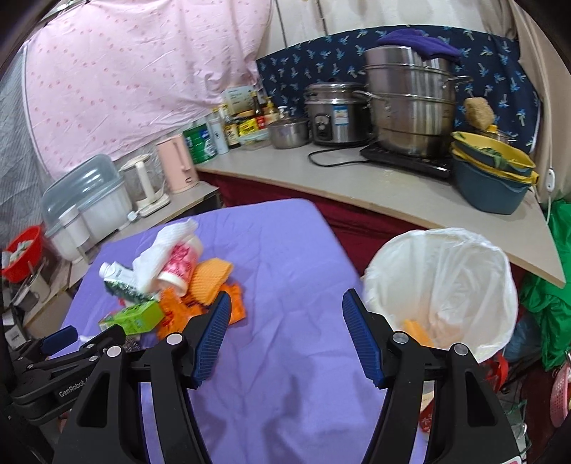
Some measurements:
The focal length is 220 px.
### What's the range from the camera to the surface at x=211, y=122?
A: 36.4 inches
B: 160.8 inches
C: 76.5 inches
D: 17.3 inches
A

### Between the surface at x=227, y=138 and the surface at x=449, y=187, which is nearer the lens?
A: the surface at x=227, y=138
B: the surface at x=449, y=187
B

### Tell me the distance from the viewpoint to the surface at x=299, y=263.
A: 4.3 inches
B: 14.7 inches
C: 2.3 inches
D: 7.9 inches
B

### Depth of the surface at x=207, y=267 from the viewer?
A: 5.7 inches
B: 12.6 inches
B

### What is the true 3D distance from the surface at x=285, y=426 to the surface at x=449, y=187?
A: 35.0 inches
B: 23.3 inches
B

